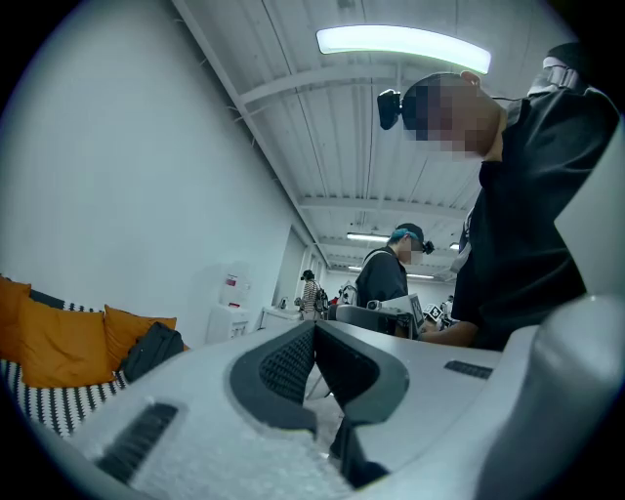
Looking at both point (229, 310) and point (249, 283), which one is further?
point (249, 283)

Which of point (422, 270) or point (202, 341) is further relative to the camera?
point (422, 270)

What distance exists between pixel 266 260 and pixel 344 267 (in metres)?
3.627

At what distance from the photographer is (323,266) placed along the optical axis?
522.8cm

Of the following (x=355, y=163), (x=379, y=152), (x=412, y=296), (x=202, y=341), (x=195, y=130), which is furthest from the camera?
(x=355, y=163)

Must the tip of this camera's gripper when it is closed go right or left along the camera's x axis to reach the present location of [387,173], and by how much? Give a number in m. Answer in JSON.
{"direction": "right", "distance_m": 1.030}

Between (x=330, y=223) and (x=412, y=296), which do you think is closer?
(x=412, y=296)

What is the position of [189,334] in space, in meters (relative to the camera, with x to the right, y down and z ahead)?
(-1.113, 0.777, 1.004)

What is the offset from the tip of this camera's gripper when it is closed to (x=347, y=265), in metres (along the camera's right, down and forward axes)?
(1.183, 0.492, 4.859)

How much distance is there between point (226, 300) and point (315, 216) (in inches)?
100.63

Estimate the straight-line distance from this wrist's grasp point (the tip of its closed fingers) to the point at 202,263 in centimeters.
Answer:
147.0

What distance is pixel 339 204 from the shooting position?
2515 mm

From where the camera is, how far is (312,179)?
7.385 ft

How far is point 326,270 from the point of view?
5.383m

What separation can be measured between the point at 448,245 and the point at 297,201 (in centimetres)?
409.0

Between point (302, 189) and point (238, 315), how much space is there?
7.255 ft

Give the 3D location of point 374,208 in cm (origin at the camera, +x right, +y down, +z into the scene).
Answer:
(104.5, -68.8, 233.5)

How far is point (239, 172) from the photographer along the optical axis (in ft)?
4.847

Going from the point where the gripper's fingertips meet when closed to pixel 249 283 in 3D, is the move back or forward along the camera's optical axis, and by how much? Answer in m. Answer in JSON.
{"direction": "forward", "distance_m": 1.307}

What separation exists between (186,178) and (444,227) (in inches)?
165.50

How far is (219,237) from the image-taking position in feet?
4.403

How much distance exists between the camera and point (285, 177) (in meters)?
2.090

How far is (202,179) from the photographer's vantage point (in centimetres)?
106.4

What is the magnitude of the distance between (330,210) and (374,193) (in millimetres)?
982

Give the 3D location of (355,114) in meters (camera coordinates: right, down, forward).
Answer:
(0.452, -1.399, 1.187)

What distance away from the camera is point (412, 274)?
15.552ft

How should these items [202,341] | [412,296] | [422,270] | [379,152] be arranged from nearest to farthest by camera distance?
[412,296]
[202,341]
[379,152]
[422,270]
